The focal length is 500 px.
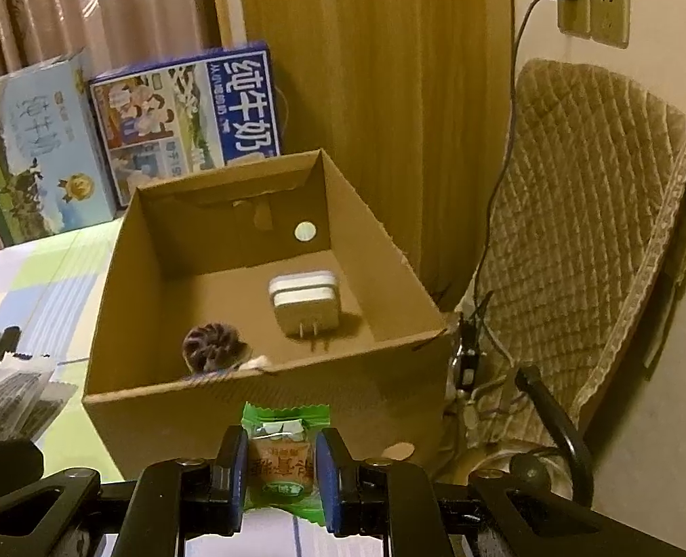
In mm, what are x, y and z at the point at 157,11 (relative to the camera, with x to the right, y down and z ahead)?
(-558, -867, 1387)

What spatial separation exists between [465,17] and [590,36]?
0.250 meters

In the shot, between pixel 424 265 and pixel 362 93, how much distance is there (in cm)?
40.1

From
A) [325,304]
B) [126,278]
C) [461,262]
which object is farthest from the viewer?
[461,262]

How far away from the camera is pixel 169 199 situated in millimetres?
530

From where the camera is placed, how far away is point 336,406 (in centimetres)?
29.2

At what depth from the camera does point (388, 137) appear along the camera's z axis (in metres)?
0.921

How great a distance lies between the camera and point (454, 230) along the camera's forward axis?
107.2 centimetres

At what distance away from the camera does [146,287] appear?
0.477 meters

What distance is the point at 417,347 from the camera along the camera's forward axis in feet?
0.930

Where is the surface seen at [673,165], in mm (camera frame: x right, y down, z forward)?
(400, -141, 509)

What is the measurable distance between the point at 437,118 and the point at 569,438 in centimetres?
69.1

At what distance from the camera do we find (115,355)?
0.328 m

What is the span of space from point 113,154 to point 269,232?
0.341 metres

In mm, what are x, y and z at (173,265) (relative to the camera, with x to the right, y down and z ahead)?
(-197, -17, 575)

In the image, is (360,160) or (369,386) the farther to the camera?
(360,160)

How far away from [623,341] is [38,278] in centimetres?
82.2

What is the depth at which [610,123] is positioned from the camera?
0.625m

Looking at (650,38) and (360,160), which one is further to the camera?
(360,160)

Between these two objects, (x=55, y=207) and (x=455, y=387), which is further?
(x=455, y=387)

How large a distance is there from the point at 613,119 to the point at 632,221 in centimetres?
14.3

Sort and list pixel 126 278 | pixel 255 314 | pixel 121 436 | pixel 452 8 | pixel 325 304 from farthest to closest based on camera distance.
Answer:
pixel 452 8 → pixel 255 314 → pixel 325 304 → pixel 126 278 → pixel 121 436

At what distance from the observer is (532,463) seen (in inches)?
18.46
